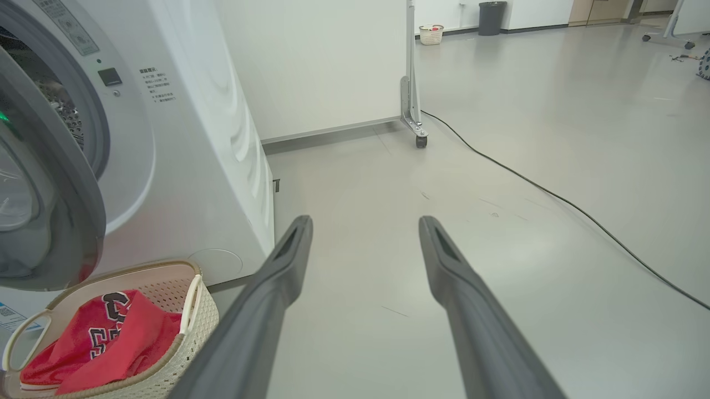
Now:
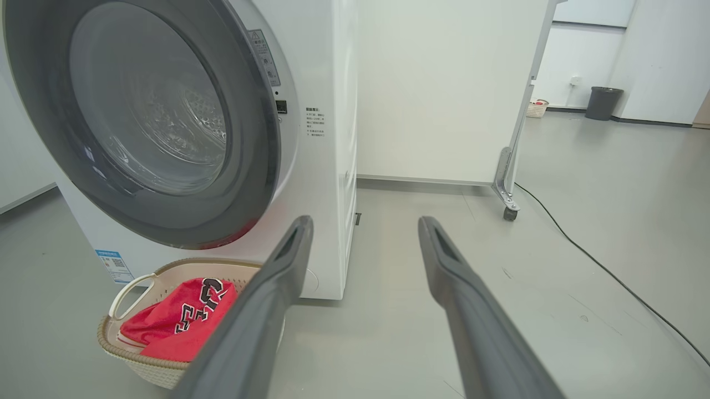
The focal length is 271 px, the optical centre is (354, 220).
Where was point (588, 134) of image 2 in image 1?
[484, 51]
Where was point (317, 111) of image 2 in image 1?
[155, 70]
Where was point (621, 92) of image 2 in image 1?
[505, 4]
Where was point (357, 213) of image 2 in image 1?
[275, 179]
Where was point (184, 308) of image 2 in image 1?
[92, 332]
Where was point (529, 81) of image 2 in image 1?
[408, 4]
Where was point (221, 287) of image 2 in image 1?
[125, 298]
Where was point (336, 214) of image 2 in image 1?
[229, 184]
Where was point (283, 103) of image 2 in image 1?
[111, 71]
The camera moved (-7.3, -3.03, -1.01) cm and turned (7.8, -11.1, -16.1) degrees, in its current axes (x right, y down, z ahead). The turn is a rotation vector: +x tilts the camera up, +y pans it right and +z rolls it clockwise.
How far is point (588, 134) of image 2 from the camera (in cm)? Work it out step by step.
Match in image 1: (484, 51)
Lens distortion: too large to triangulate
Depth by eye ≈ 212.8 cm
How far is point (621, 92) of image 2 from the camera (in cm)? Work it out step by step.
Match in image 1: (505, 4)
Lens distortion: too large to triangulate
Depth by eye ≈ 270.1 cm
